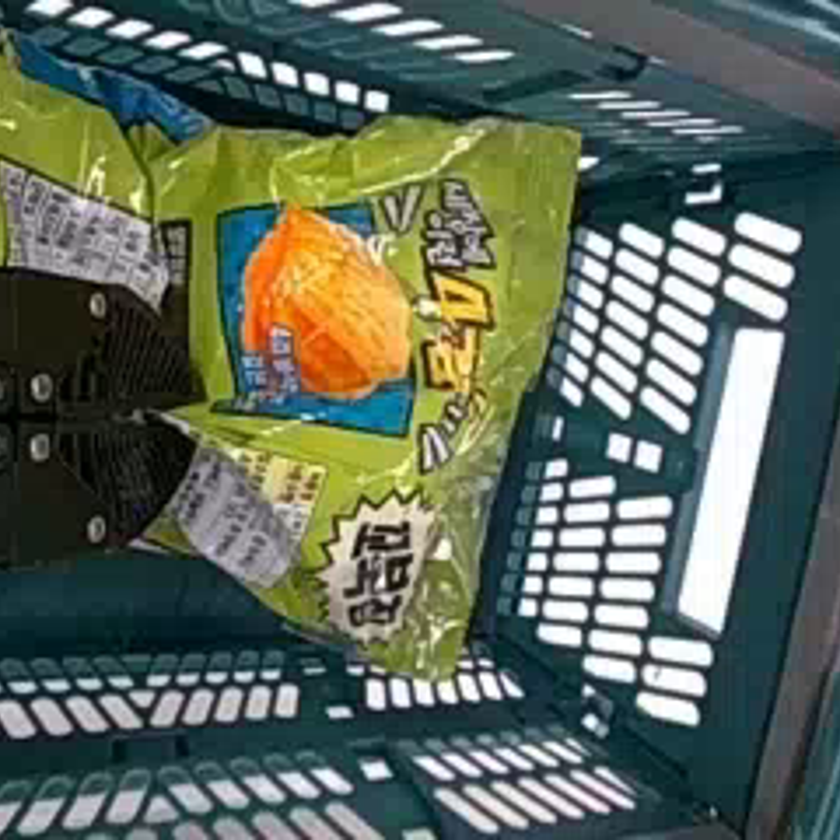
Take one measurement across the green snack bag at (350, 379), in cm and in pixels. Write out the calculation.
Physical size ≈ 15.2 cm
Edges: (342, 643), (358, 139)
Size in pixels = √((358 − 342)² + (643 − 139)²) = 504 px
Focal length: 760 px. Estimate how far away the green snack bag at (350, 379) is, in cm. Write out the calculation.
Distance = focal length × physical size / size in pixels = 760 × 15.2 / 504 = 22.9 cm
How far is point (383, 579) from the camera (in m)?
0.231
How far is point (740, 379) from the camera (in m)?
0.240
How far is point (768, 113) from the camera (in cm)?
19.6
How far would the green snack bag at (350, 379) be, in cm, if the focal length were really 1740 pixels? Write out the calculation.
Distance = focal length × physical size / size in pixels = 1740 × 15.2 / 504 = 52.5 cm
